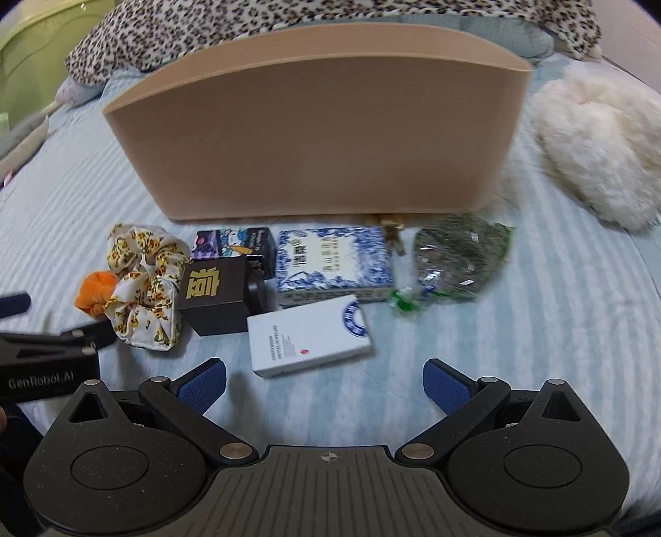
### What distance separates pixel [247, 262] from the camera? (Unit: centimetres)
16.7 cm.

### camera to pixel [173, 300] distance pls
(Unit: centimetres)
16.4 cm, roughly.

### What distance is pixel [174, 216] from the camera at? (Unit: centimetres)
It's roughly 22.2 cm from the lens.

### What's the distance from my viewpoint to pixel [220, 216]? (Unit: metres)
It's 0.217 m away.

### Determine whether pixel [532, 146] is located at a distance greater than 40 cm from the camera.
nope

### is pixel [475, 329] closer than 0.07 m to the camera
nope

